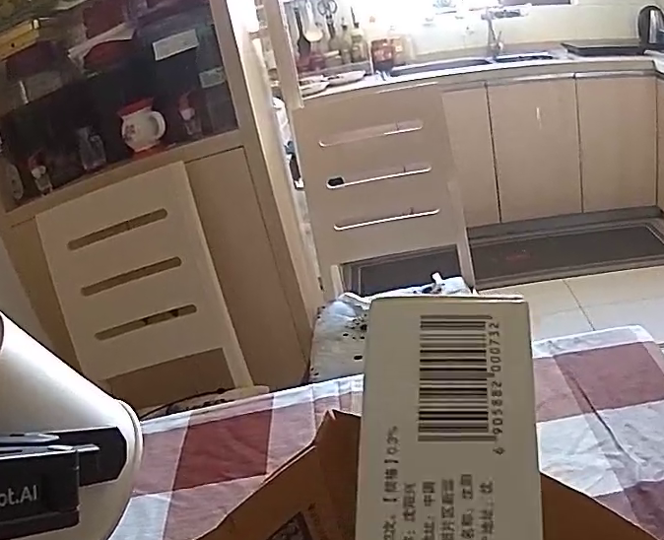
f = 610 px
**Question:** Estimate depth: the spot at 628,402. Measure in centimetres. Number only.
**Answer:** 53

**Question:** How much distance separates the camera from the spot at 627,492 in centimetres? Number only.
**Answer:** 43

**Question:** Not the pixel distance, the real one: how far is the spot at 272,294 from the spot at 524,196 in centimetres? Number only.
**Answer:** 159

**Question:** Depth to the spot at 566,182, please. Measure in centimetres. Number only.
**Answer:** 252

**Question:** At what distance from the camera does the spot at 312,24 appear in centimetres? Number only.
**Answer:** 271

